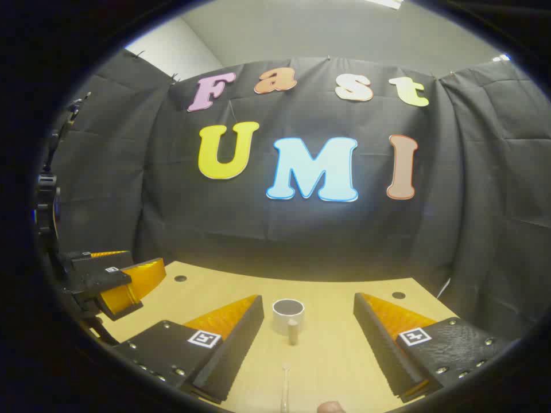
Operator: What distance separates the point at (361, 177) from the camera (cm)? No need to be exact. Answer in a sentence.
Robot: The depth at the point at (361, 177) is 67 cm.
Operator: Who's farther from the camera here, the point at (399, 189) or the point at (236, 316)? Answer in a sentence.
Robot: Of the point at (399, 189) and the point at (236, 316), the more distant from the viewpoint is the point at (399, 189).
Operator: Guess how far the point at (241, 290) is from the lens. (in cm) No need to be exact. Answer in a sentence.
Robot: Seen from the camera, the point at (241, 290) lies at a depth of 62 cm.
Operator: What depth does the camera see the point at (314, 117) at (cm)? No need to be exact. Answer in a sentence.
Robot: Seen from the camera, the point at (314, 117) lies at a depth of 74 cm.
Operator: What's the depth to the point at (323, 160) (cm)? No need to be exact. Answer in a sentence.
Robot: The range from the camera to the point at (323, 160) is 72 cm.
Operator: For this image, determine the depth of the point at (392, 96). (in cm) No need to be exact. Answer in a sentence.
Robot: The point at (392, 96) is at a depth of 65 cm.
